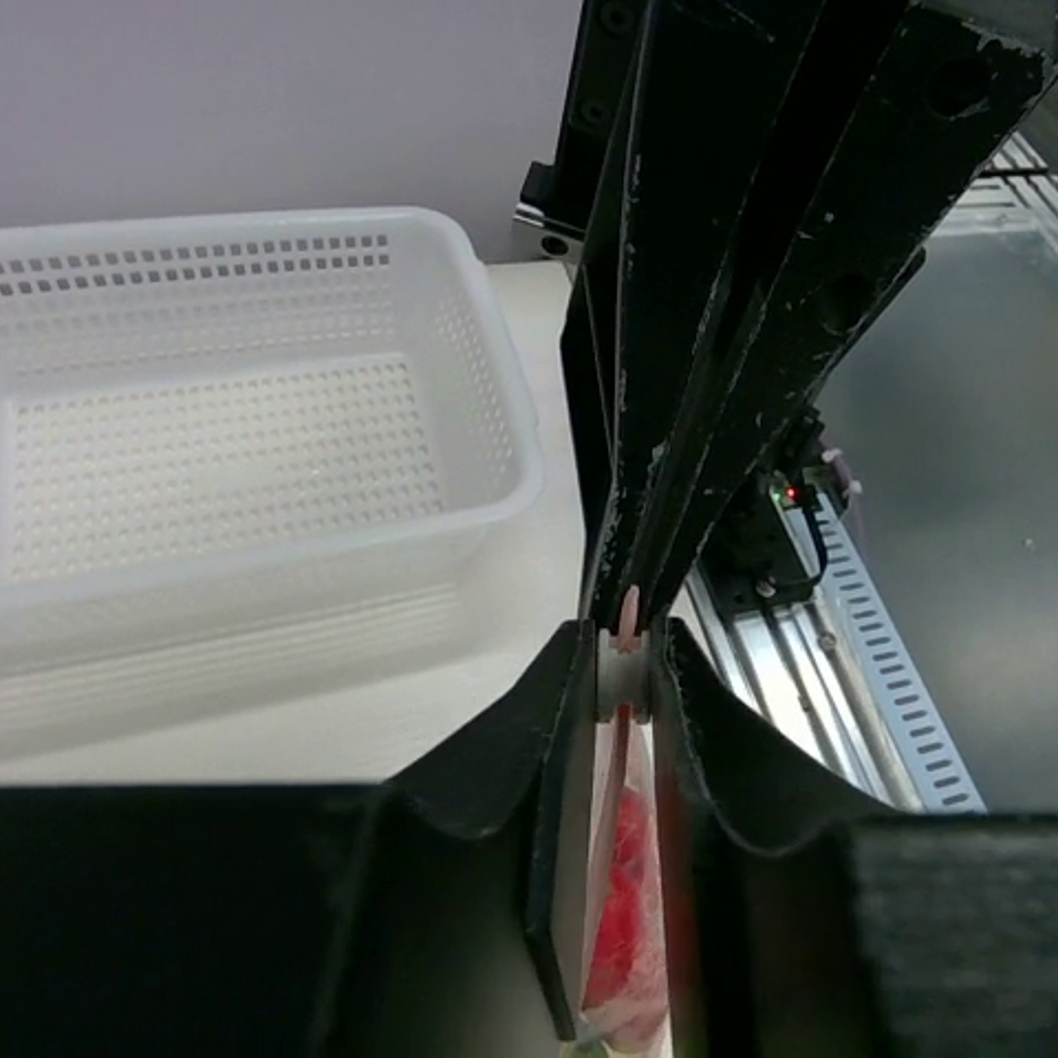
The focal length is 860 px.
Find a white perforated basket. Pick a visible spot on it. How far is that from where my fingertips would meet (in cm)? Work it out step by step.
Where the fingertips would meet: pixel (620, 641), depth ≈ 14.9 cm
White perforated basket: pixel (195, 428), depth ≈ 58.0 cm
Ahead = object depth − fingertip depth = 58.0 − 14.9 = 43.1 cm
Right of the fingertips ≈ -28.5 cm
Down from the fingertips ≈ -8.8 cm
Straight-line distance = √(ahead² + right² + down²) = √(43.1² + (-28.5)² + (-8.8)²) = 52.4 cm
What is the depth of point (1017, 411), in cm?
73.0
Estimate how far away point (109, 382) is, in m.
0.584
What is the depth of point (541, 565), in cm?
56.8
